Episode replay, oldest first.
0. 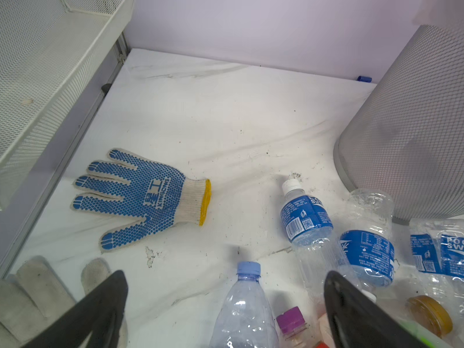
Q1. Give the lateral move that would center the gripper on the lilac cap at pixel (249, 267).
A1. My estimate is 0.030 m to the right.

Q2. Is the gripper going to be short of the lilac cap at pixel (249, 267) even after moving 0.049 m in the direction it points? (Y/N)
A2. Y

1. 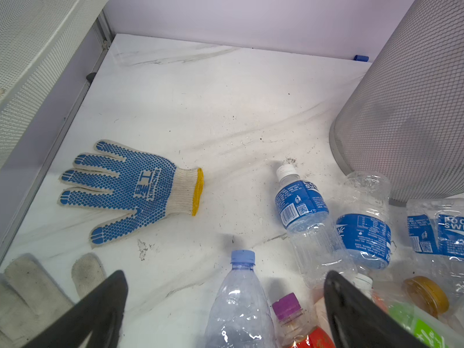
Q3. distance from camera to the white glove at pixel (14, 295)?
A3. 0.237 m.

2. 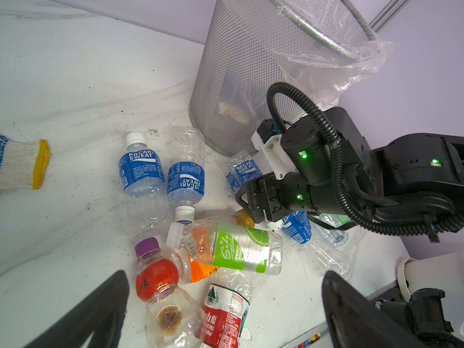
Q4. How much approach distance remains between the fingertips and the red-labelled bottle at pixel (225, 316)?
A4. That'd be 0.092 m.

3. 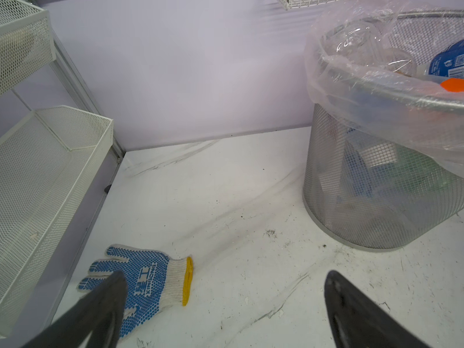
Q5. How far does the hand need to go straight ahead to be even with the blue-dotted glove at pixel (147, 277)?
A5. Close to 0.186 m.

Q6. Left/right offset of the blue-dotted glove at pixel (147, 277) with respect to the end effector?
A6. 0.148 m to the left, more or less.

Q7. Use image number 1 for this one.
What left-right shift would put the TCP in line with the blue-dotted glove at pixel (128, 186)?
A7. It comes to 0.154 m to the left.

